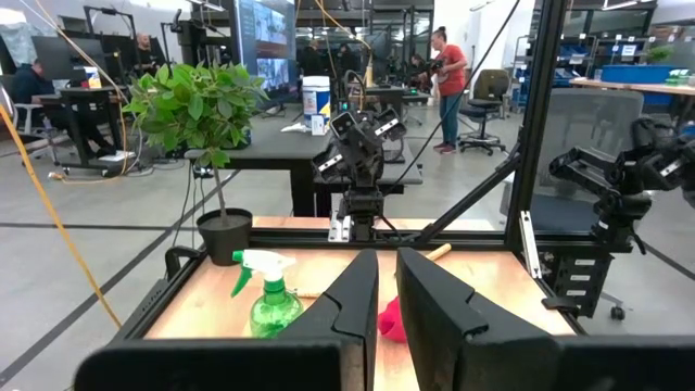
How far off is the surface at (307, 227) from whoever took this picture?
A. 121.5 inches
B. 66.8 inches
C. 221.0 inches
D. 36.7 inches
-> D
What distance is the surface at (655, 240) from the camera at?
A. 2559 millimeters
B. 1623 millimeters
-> A
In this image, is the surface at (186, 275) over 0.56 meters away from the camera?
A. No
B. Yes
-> B
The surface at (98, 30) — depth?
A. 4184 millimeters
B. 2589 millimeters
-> A
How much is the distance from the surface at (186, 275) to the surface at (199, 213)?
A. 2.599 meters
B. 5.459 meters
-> A
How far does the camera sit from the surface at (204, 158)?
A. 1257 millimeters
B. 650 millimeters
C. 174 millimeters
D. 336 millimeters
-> B
